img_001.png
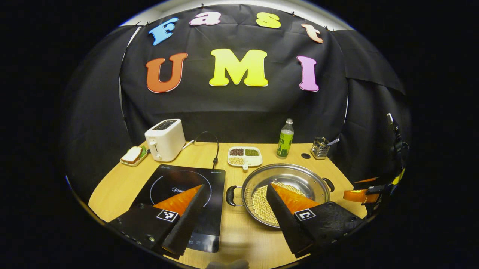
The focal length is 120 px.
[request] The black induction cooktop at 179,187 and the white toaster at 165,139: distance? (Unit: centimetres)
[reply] 25.7 centimetres.
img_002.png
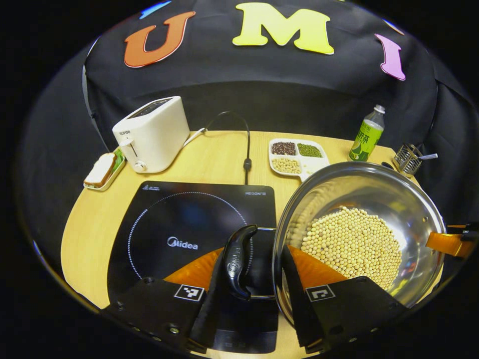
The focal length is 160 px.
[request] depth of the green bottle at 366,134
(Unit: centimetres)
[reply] 28.8 centimetres.
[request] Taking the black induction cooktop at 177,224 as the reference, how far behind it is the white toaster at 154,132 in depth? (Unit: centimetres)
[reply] 9.6 centimetres.
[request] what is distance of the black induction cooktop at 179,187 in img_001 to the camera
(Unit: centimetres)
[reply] 29.8 centimetres.
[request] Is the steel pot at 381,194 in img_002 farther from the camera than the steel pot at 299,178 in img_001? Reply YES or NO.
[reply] NO.
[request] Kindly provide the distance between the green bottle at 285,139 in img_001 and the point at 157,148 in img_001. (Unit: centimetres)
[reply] 57.1 centimetres.
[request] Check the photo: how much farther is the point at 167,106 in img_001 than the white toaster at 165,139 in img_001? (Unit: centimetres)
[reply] 20.1 centimetres.
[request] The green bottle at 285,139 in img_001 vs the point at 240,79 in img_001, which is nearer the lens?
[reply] The green bottle at 285,139 in img_001.
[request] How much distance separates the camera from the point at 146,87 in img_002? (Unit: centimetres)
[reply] 43.4 centimetres.
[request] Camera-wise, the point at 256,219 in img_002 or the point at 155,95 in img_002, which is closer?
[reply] The point at 256,219 in img_002.
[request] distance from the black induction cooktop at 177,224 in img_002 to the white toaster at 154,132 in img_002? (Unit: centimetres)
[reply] 23.7 centimetres.
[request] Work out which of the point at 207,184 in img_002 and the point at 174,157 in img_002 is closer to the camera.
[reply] The point at 207,184 in img_002.
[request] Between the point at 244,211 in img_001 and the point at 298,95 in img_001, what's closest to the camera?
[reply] The point at 244,211 in img_001.
